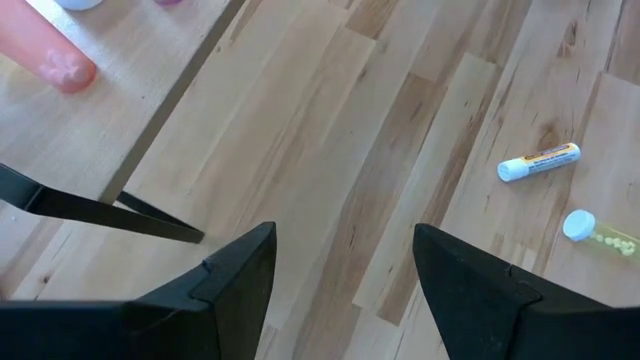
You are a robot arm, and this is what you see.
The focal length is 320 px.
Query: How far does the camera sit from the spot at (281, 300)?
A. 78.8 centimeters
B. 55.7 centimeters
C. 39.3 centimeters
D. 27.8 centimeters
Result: D
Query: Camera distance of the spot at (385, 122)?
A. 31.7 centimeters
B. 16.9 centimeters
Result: A
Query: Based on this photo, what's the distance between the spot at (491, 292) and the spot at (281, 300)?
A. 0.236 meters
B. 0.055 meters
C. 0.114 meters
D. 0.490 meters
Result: A
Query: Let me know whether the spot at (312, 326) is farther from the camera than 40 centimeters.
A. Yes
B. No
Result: B
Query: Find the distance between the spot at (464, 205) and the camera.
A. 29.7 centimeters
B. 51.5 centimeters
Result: A
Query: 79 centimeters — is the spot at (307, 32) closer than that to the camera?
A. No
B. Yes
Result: B
